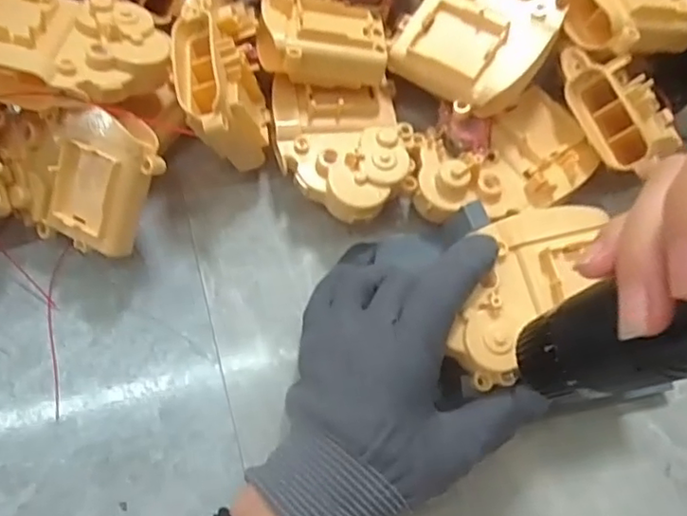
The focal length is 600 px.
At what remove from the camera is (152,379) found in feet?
1.001

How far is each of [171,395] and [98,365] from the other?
42mm

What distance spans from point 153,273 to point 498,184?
0.632 feet

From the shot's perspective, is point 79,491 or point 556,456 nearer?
point 79,491

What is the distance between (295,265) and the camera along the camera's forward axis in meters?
0.335

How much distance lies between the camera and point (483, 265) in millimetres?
274

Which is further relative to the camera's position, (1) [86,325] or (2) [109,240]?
(1) [86,325]

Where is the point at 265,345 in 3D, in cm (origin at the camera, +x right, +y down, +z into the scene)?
(-4.2, 4.7, 31.8)

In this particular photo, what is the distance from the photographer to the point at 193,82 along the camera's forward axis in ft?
0.975

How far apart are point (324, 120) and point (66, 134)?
13.6 centimetres

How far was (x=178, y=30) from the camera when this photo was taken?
293 millimetres

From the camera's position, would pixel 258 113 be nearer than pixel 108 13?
No

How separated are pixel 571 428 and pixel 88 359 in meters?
0.256

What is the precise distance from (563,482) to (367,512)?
118mm

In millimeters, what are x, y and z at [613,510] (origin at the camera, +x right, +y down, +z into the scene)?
(134, 127, 319)

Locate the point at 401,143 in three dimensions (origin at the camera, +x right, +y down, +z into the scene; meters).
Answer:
(0.029, -0.060, 0.321)

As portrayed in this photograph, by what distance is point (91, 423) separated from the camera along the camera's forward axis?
296 millimetres

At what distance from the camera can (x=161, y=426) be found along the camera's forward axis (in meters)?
0.300

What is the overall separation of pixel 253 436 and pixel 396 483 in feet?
0.275

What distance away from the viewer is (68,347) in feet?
1.000

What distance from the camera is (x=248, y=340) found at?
1.043 feet
